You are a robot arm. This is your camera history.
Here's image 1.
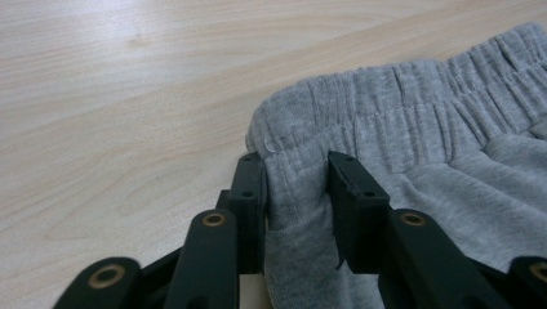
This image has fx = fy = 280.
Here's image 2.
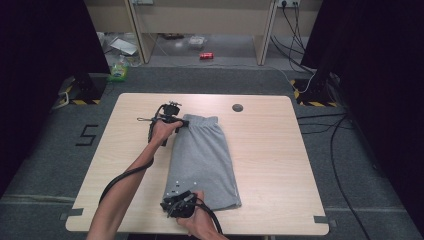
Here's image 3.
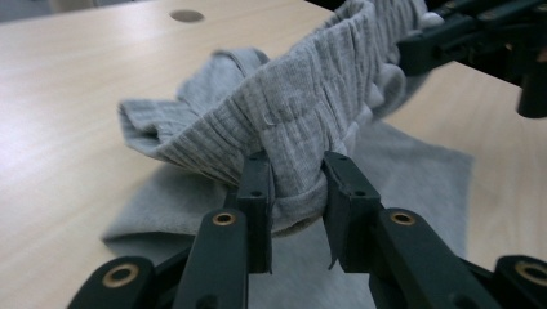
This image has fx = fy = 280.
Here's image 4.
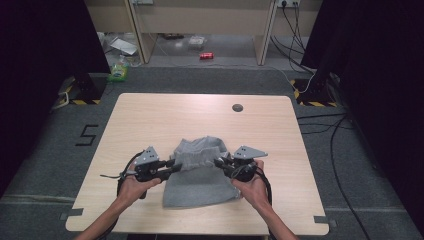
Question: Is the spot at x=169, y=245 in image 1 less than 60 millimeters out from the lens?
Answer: No

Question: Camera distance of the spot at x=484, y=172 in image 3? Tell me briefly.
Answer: About 271 millimeters.

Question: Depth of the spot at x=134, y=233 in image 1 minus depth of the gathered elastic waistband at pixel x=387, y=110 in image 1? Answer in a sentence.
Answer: Depth difference is -38 millimeters.

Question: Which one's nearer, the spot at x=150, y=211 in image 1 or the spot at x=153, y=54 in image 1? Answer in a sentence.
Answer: The spot at x=150, y=211 in image 1 is in front.

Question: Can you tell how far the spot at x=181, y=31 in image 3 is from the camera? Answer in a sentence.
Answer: I'd say 386 millimeters.

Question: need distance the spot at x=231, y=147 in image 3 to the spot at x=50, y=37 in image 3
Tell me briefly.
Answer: About 333 millimeters.

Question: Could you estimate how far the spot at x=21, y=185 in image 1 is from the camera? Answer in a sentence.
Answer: I'd say 114 millimeters.

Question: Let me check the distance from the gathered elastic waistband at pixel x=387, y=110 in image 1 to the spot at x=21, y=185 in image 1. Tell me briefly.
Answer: Straight line: 173 millimeters.

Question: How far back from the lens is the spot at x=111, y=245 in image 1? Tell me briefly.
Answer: Looks like 110 millimeters.

